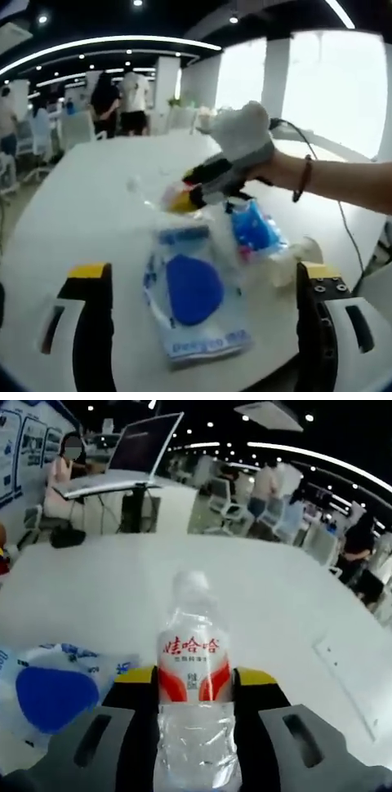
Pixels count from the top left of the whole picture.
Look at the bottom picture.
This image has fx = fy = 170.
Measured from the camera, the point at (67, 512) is 104 cm away.
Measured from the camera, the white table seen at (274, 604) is 33 cm away.
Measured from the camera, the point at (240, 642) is 24 cm away.
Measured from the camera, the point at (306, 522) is 239 cm away.
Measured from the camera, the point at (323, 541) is 159 cm away.
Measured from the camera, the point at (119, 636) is 20 cm away.
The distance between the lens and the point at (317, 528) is 173 cm.
